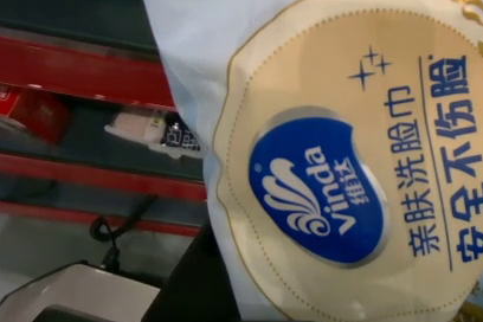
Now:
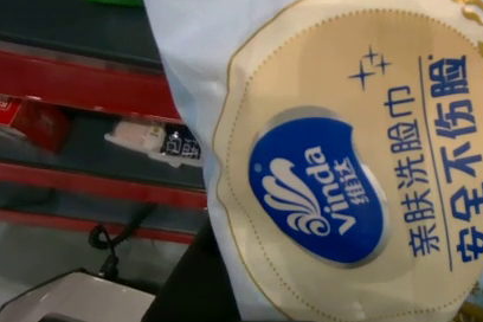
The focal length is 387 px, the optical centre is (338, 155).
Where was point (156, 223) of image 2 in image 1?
[157, 215]
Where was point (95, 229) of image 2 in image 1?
[96, 221]
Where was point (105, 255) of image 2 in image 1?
[107, 247]
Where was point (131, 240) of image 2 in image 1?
[132, 233]
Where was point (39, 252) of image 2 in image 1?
[41, 244]
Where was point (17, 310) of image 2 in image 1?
[19, 302]
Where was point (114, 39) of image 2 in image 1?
[111, 25]
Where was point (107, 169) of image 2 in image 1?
[107, 161]
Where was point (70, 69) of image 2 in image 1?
[67, 56]
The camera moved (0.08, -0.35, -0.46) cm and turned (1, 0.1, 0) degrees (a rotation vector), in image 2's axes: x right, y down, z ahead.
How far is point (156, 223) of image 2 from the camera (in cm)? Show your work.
Match in image 1: (157, 215)
Lens distortion: small
Corrected for the turn = (157, 215) rotated by (-1, -0.1, 0) degrees = (156, 222)
Shift in y = 222 - 223 = -1 px, too small to triangulate
Depth ≈ 105.4 cm
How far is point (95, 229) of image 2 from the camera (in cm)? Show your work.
Match in image 1: (96, 221)
Lens distortion: small
Corrected for the turn = (96, 221) rotated by (-1, -0.1, 0) degrees = (94, 228)
Shift in x = 94 - 95 = -1 px, too small to triangulate
Depth ≈ 101.1 cm
